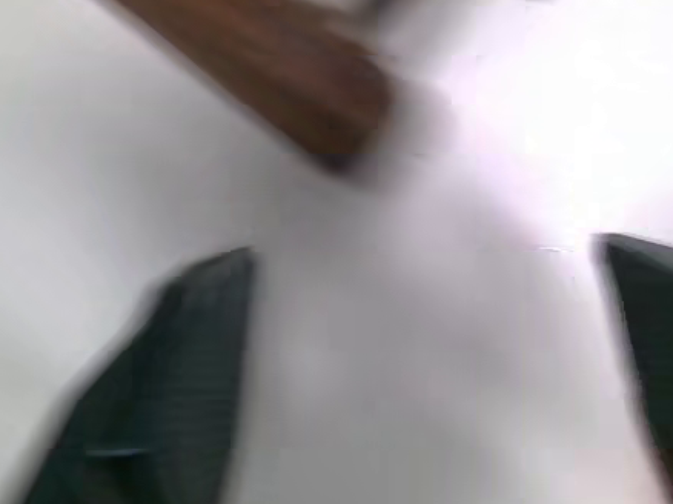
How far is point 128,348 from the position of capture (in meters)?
0.07

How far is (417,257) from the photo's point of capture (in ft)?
0.45

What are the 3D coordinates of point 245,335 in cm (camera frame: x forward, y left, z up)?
(9.3, 1.4, -1.3)

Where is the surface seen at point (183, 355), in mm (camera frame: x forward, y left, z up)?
(72, 18, -12)

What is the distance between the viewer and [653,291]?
0.08 m

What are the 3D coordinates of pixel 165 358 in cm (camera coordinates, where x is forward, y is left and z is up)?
(7.0, 1.9, -1.2)

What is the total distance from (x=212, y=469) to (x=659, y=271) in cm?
6.4

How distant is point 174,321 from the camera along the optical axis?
0.246ft

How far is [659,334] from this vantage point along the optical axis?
0.08m

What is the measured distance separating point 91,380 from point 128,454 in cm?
1.1

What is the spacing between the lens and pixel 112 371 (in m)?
0.07

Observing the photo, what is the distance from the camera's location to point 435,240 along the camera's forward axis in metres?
0.14

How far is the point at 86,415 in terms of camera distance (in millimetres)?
65

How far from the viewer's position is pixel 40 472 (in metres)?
0.06
